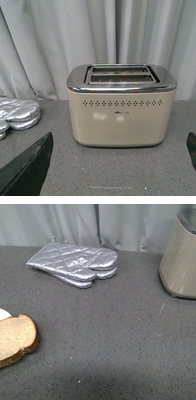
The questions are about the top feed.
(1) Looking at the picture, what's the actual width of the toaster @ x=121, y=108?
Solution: ~229 millimetres
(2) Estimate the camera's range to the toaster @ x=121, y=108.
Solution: ~349 millimetres
